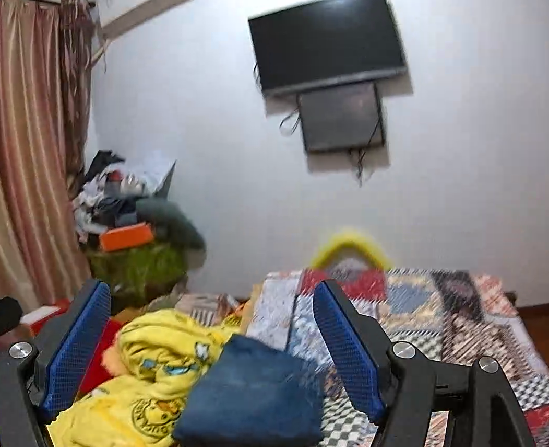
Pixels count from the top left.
Operator: Assess if the surface at (x=426, y=70) is at a larger distance from the camera than the surface at (x=206, y=76). Yes or no?
Robot: No
Operator: closer to camera: the surface at (x=124, y=175) or the surface at (x=346, y=138)?
Robot: The surface at (x=346, y=138)
Operator: Which of these is closer to the viewer: the surface at (x=2, y=174) or the surface at (x=162, y=37)?
Robot: The surface at (x=2, y=174)
Operator: depth of the surface at (x=183, y=346)
[metres]
Robot: 0.64 m
Operator: Distance between the surface at (x=162, y=37) and the surface at (x=183, y=346) please
[metres]
Robot: 1.81 m
